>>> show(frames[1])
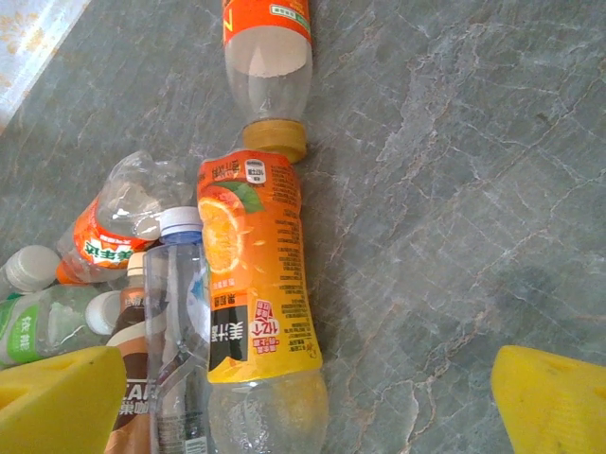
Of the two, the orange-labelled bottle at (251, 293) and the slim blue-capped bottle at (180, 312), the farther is the slim blue-capped bottle.
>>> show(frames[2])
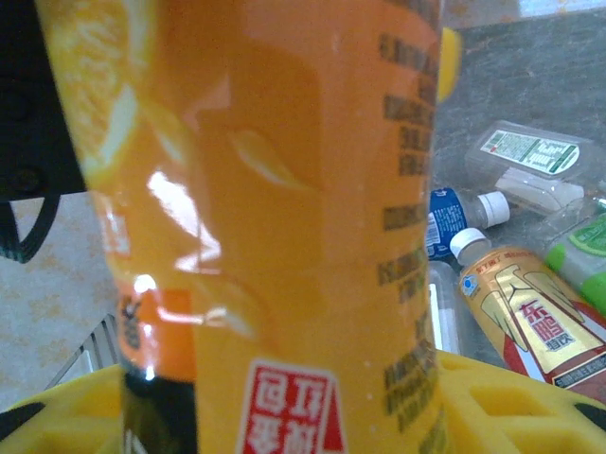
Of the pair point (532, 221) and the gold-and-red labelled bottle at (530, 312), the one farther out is point (532, 221).
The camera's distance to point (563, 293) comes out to 24 cm.
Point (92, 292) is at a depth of 67 cm.
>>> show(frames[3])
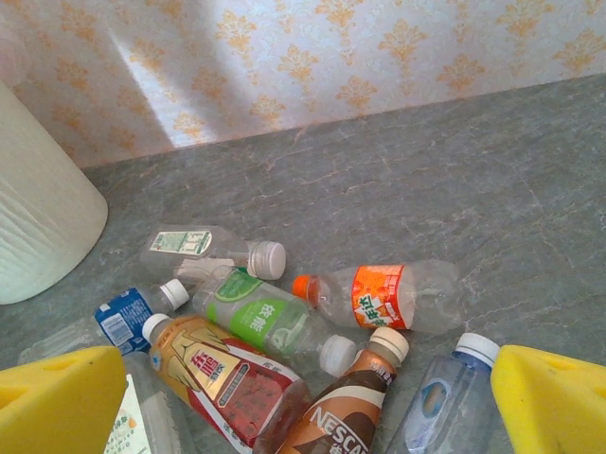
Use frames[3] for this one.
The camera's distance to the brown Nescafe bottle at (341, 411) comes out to 26 cm.
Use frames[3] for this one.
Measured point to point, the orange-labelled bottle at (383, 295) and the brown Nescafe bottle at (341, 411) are 9 cm apart.
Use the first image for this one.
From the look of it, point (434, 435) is 19 cm from the camera.
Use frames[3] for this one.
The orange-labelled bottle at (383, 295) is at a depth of 30 cm.
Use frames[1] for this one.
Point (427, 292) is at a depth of 20 cm.
